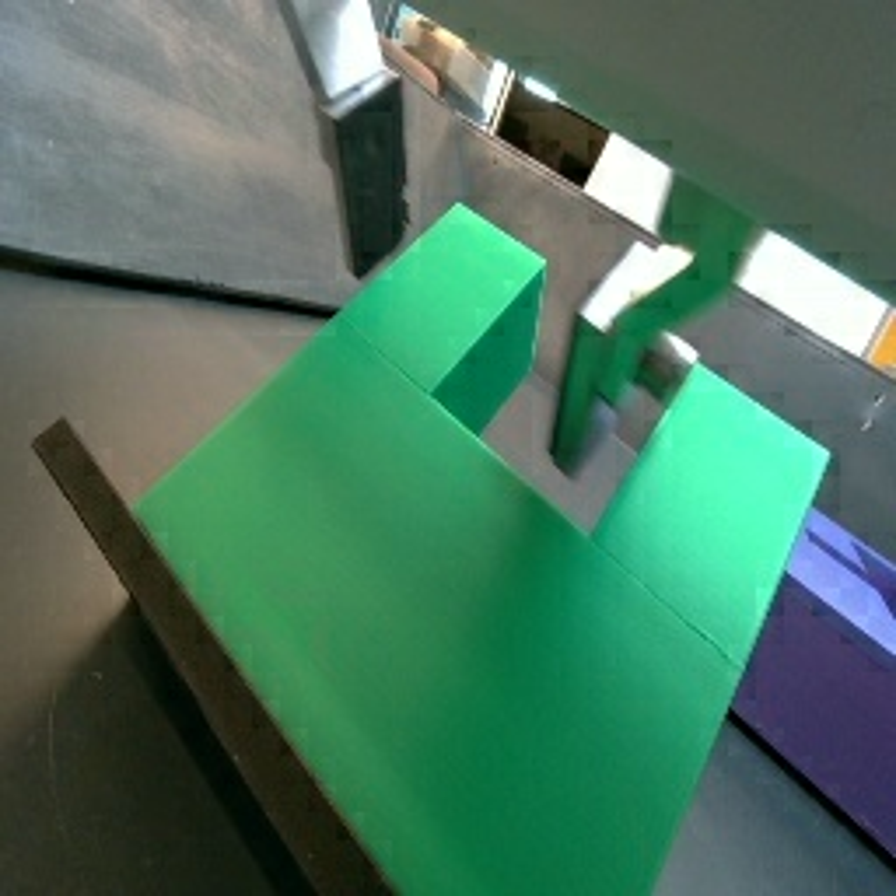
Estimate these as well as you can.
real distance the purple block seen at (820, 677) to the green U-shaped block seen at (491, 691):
7.3 in
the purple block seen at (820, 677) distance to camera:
8.3 in
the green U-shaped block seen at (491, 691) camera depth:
3.7 in
